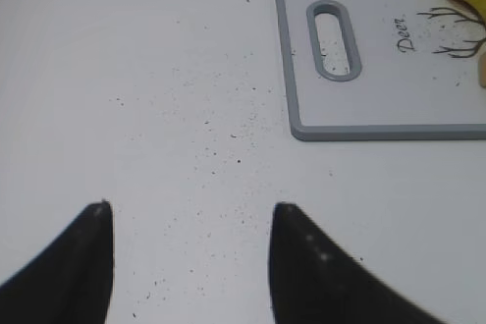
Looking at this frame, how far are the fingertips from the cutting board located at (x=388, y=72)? 361 mm
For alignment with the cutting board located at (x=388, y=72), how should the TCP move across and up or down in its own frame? 177 mm to the right; 44 mm down
